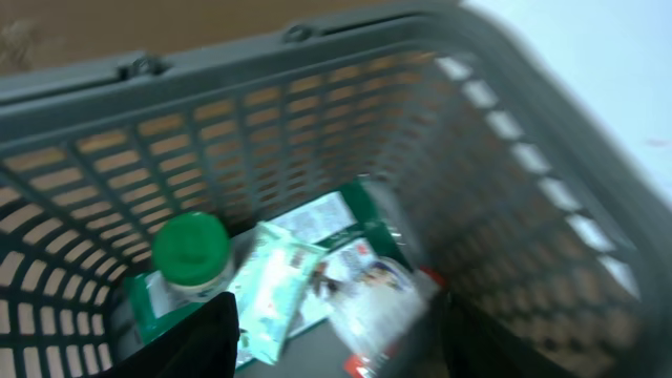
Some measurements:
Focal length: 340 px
The physical width of the lid comes out to 2.7 inches.
The estimated depth of the lid from the camera is 12.5 inches.
From the look of it, the gray basket is 10.7 inches from the camera.
The image puts the pale green packet at pixel x=295, y=256 at a depth of 15.3 inches.
